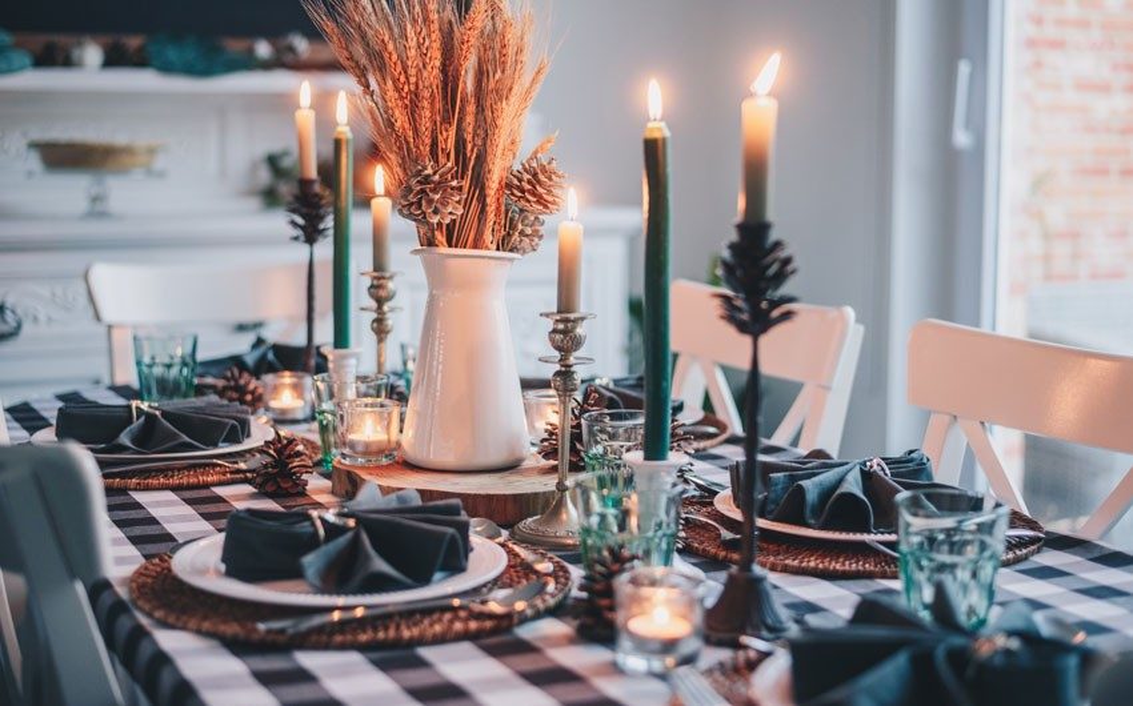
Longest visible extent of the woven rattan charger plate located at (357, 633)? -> 0.33 meters
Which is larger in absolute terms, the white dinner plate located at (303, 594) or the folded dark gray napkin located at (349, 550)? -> the white dinner plate
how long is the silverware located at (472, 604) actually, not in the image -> 0.23 meters
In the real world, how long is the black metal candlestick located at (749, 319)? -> 0.32 meters
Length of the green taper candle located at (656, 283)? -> 0.31 meters
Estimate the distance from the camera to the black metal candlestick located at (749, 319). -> 1.63 meters
